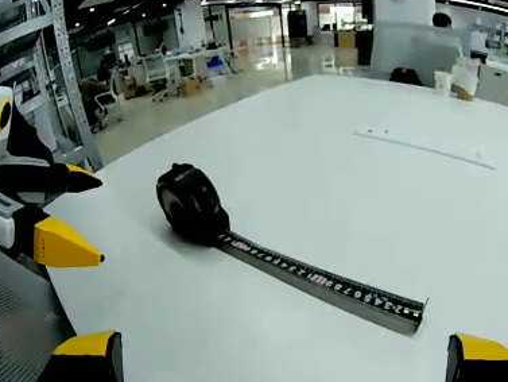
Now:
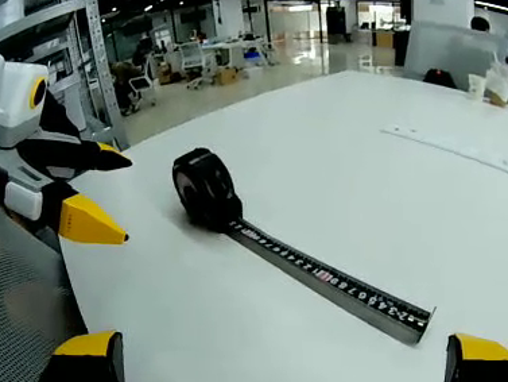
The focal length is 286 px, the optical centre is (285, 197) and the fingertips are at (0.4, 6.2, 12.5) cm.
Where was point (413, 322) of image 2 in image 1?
[409, 314]
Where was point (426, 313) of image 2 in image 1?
[420, 304]
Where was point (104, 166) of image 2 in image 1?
[75, 188]
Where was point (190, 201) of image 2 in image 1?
[177, 218]
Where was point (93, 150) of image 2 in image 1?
[63, 172]
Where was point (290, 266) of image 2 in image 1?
[283, 273]
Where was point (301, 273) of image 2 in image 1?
[295, 279]
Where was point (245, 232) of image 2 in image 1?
[235, 244]
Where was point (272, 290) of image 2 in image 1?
[267, 297]
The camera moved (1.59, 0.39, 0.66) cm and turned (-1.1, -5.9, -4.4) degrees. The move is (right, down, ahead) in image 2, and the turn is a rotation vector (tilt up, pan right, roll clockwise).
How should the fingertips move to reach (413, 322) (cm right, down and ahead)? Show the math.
Match in image 1: (409, 314)
Lens distortion: too large to triangulate
Depth by eye ≈ 19.0 cm
Right of the camera ≈ 9.9 cm
Down from the camera ≈ 9.7 cm
Offset = (right, down, depth) - fingertips = (9.9, 9.7, 19.0) - (0.4, 6.2, 12.5) = (9.5, 3.5, 6.5) cm
Between the fingers? no
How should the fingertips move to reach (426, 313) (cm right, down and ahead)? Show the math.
Match in image 1: (420, 304)
Lens distortion: too large to triangulate
Depth by eye ≈ 19.4 cm
Right of the camera ≈ 11.2 cm
Down from the camera ≈ 9.3 cm
Offset = (right, down, depth) - fingertips = (11.2, 9.3, 19.4) - (0.4, 6.2, 12.5) = (10.8, 3.1, 6.9) cm
Between the fingers? no
